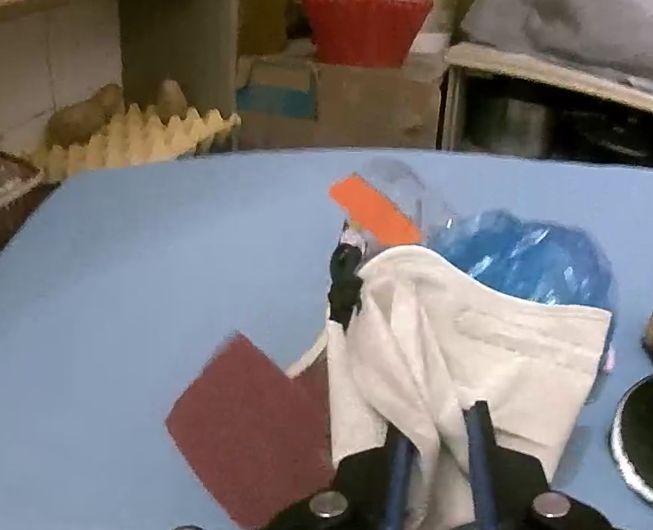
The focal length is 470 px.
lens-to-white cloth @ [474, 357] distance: 12.8 cm.
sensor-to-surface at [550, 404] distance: 11.9 cm.
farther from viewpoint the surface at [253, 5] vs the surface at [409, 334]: The surface at [253, 5].
